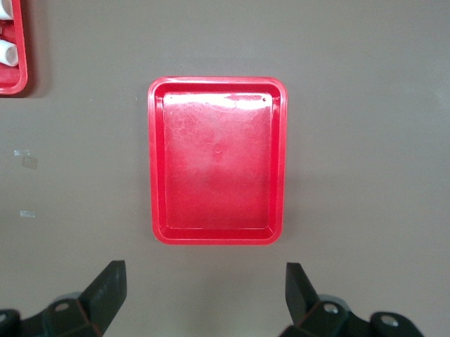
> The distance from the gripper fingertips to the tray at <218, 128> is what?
Roughly 41.5 cm.
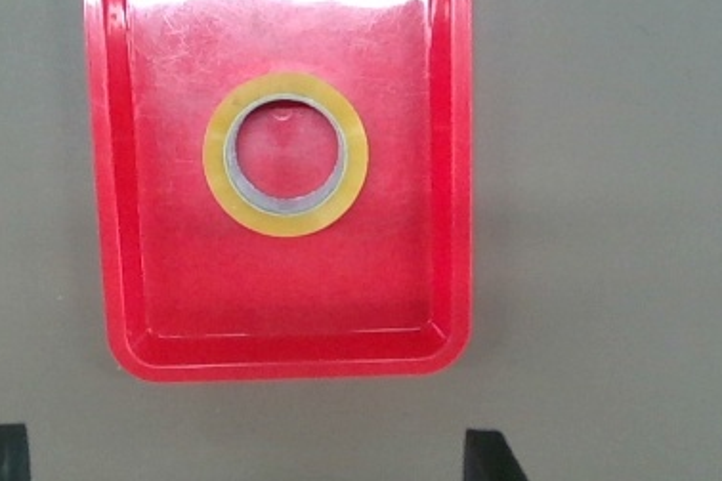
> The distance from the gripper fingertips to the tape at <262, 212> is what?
Roughly 34.5 cm.
